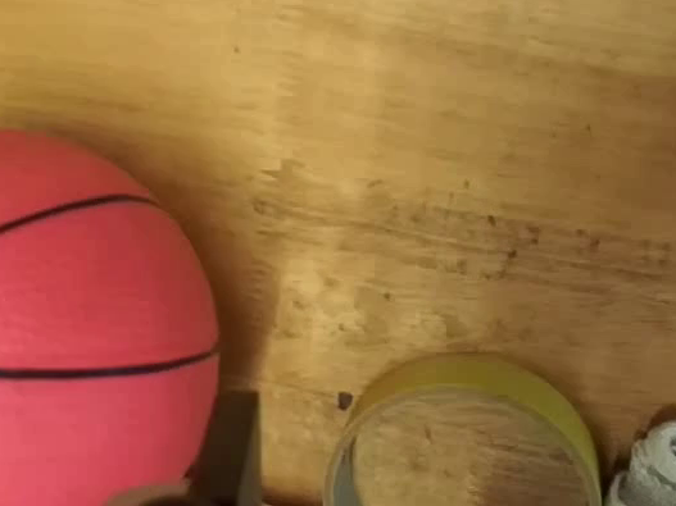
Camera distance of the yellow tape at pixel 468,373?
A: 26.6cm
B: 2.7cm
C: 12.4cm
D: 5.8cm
A

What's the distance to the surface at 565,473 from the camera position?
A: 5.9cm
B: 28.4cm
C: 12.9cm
B

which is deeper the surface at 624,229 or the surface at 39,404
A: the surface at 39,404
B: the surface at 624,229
B

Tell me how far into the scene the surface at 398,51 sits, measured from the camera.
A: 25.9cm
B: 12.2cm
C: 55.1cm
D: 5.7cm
A

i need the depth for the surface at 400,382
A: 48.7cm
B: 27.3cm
B

